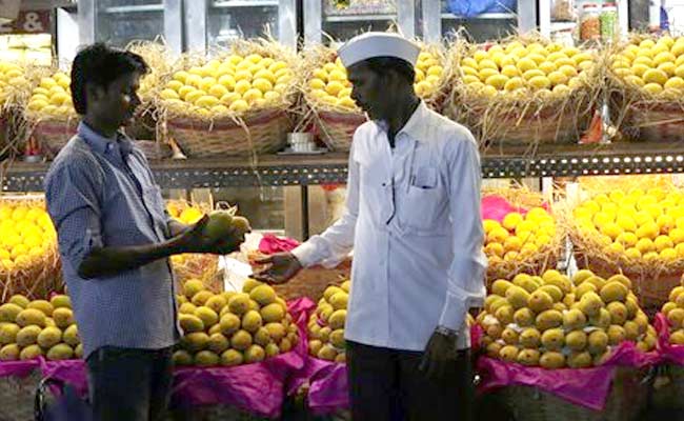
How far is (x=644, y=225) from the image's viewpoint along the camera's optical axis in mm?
3658

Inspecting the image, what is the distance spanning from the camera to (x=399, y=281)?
291cm

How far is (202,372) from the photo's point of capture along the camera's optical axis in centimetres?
325

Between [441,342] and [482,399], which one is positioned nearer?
[441,342]

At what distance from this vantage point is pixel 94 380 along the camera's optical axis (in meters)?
2.84

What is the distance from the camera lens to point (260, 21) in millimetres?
7340

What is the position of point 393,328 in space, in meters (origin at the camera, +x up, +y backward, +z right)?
(-0.33, -2.90, 0.14)

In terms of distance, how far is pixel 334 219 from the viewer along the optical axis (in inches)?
227

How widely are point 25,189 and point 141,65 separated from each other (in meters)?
1.07

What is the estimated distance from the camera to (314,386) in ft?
10.8

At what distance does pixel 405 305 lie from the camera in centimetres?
290

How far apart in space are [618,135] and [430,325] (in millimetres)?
1139

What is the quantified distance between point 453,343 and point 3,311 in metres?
1.57

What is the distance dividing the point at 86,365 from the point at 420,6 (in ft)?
15.9

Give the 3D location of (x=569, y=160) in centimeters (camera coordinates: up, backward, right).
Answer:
(17, -347, 77)

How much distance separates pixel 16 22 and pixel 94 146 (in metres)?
4.98

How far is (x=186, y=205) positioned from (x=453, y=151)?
164 centimetres

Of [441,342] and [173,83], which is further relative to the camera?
[173,83]

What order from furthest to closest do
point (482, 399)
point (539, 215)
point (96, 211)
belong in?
point (539, 215) → point (482, 399) → point (96, 211)

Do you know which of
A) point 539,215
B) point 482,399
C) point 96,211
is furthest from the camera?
point 539,215

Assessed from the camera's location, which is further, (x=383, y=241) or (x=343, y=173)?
(x=343, y=173)

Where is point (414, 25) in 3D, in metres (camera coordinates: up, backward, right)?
(1.28, -7.14, 0.50)

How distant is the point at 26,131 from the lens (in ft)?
12.3
